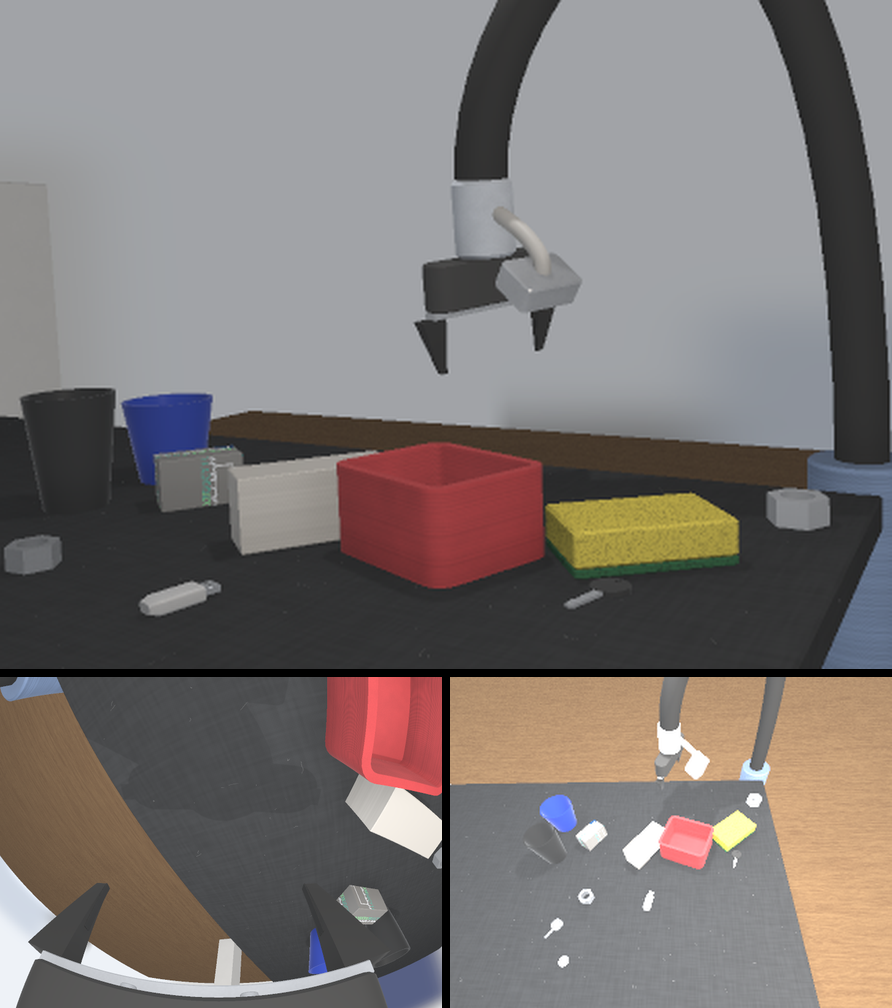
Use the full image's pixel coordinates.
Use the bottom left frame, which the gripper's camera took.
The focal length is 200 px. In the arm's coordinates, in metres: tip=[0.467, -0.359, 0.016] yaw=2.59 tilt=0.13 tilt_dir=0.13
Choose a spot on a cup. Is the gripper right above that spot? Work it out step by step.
Cup: pixel (389, 937)
Spot straight below the gripper: (222, 793)
Error right in the image ≈ 0.286 m
Error up in the image ≈ -0.188 m
Image right, in the arm's axes = (cos(yaw), sin(yaw)) = (cos(2.59), sin(2.59)) = (-0.852, 0.524)
Image up, in the arm's axes = (-sin(yaw), cos(yaw)) = (-0.524, -0.852)
Move = error right × image right + error up × image up = 0.286 × (-0.852, 0.524) + (-0.188) × (-0.524, -0.852) = (-0.145, 0.310) m
Target = tip + move = (0.467, -0.359) + (-0.145, 0.310) = (0.322, -0.049) m
Distance to move = √((-0.145)² + 0.310²) = 0.342 m
Lined up (within 0.02 m)? 0.342 ≥ 0.02, so no
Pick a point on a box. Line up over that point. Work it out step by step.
Box: pixel (363, 903)
Spot straight below the gripper: (222, 793)
Error right in the image ≈ 0.201 m
Error up in the image ≈ -0.128 m
Image right, in the arm's axes = (cos(yaw), sin(yaw)) = (cos(2.59), sin(2.59)) = (-0.852, 0.524)
Image up, in the arm's axes = (-sin(yaw), cos(yaw)) = (-0.524, -0.852)
Move = error right × image right + error up × image up = 0.201 × (-0.852, 0.524) + (-0.128) × (-0.524, -0.852) = (-0.104, 0.214) m
Target = tip + move = (0.467, -0.359) + (-0.104, 0.214) = (0.363, -0.145) m
Distance to move = √((-0.104)² + 0.214²) = 0.238 m
Lined up before moving (within 0.02 m)? 0.238 ≥ 0.02, so no
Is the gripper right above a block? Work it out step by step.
Block: pixel (396, 816)
Spot straight below the gripper: (222, 793)
Error right in the image ≈ 0.148 m
Error up in the image ≈ 0.019 m (measured parallel to the ground, though from here the point appears below the landing spot)
Image right, in the arm's axes = (cos(yaw), sin(yaw)) = (cos(2.59), sin(2.59)) = (-0.852, 0.524)
Image up, in the arm's axes = (-sin(yaw), cos(yaw)) = (-0.524, -0.852)
Move = error right × image right + error up × image up = 0.148 × (-0.852, 0.524) + 0.019 × (-0.524, -0.852) = (-0.136, 0.061) m
Target = tip + move = (0.467, -0.359) + (-0.136, 0.061) = (0.331, -0.298) m
Distance to move = √((-0.136)² + 0.061²) = 0.149 m
Lined up (within 0.02 m)? 0.149 ≥ 0.02, so no
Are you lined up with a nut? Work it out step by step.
Nut: pixel (437, 858)
Spot straight below the gripper: (222, 793)
Error right in the image ≈ 0.354 m
Error up in the image ≈ -0.060 m
Image right, in the arm's axes = (cos(yaw), sin(yaw)) = (cos(2.59), sin(2.59)) = (-0.852, 0.524)
Image up, in the arm's axes = (-sin(yaw), cos(yaw)) = (-0.524, -0.852)
Move = error right × image right + error up × image up = 0.354 × (-0.852, 0.524) + (-0.060) × (-0.524, -0.852) = (-0.270, 0.237) m
Target = tip + move = (0.467, -0.359) + (-0.270, 0.237) = (0.197, -0.122) m
Distance to move = √((-0.270)² + 0.237²) = 0.359 m
Lined up (within 0.02 m)? 0.359 ≥ 0.02, so no
